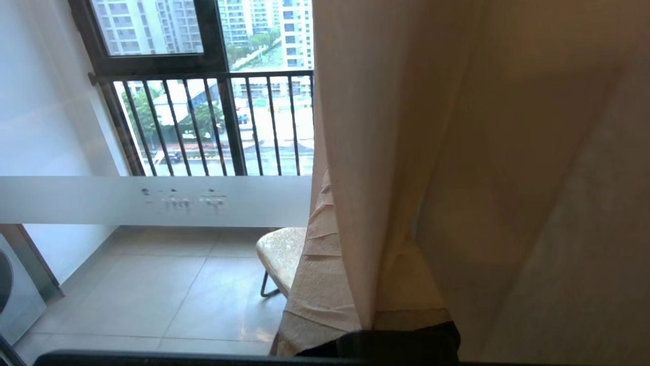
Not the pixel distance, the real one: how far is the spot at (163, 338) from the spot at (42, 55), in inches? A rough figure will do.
roughly 61 inches
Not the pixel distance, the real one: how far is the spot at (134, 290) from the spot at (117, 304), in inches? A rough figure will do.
roughly 4 inches
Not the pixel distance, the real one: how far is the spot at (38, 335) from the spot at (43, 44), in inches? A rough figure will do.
roughly 57 inches
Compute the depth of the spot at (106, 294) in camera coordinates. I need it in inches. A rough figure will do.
roughly 70 inches
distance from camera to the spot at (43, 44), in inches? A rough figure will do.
roughly 65 inches
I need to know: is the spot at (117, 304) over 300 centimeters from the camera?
nope
